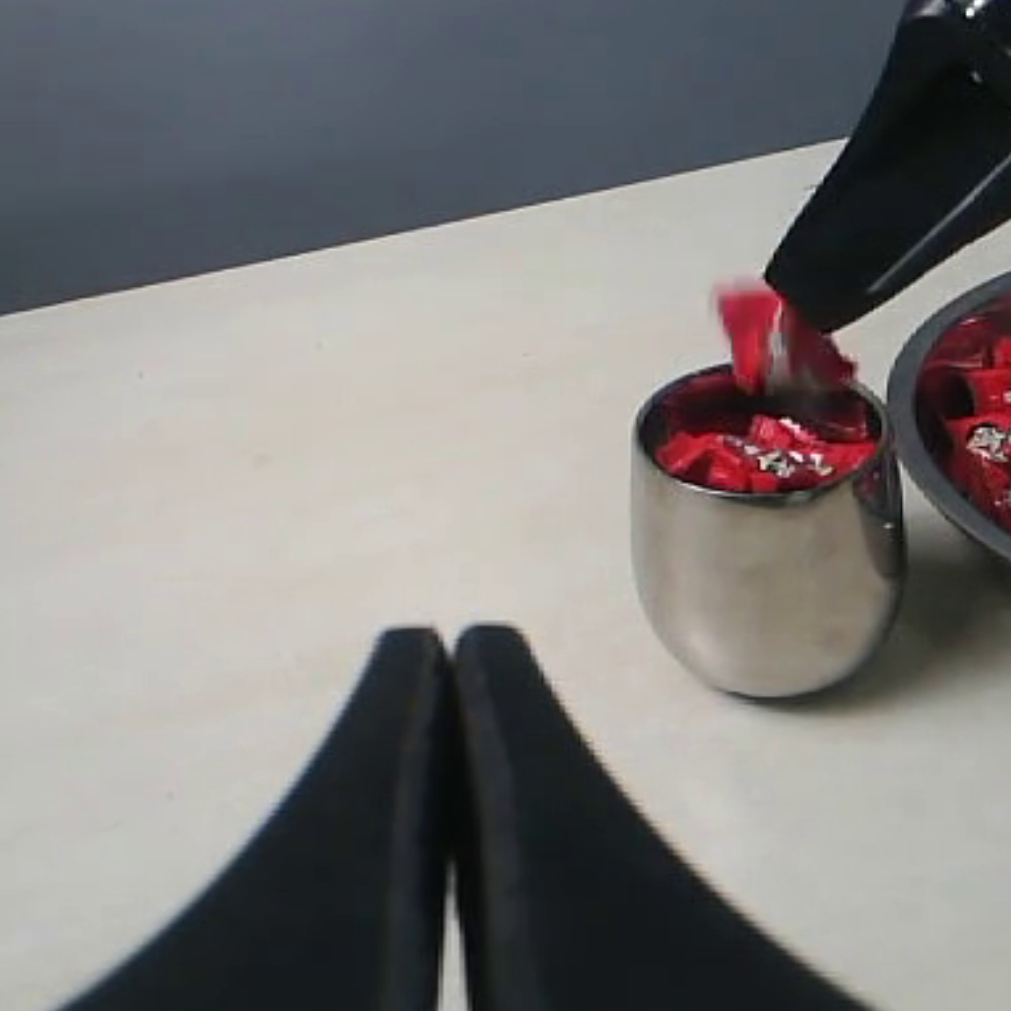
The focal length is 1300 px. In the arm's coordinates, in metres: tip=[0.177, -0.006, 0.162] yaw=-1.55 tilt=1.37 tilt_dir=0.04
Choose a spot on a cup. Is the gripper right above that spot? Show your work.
Cup: at (769, 558)
Going straight down, the gripper lands: below the image
Offset right in the image ≈ 0.071 m
Offset up in the image ≈ 0.185 m
Image right, in the arm's axes = (cos(yaw), sin(yaw)) = (cos(-1.55), sin(-1.55)) = (0.021, -1.000)
Image up, in the arm's axes = (-sin(yaw), cos(yaw)) = (1.000, 0.021)
Move = offset right × image right + offset up × image up = 0.071 × (0.021, -1.000) + 0.185 × (1.000, 0.021) = (0.186, -0.067) m
New position = tip + move = (0.177, -0.006) + (0.186, -0.067) = (0.363, -0.073) m
Distance to move = √(0.186² + (-0.067)²) = 0.198 m
Lined up (within 0.02 m)? 0.198 ≥ 0.02, so no
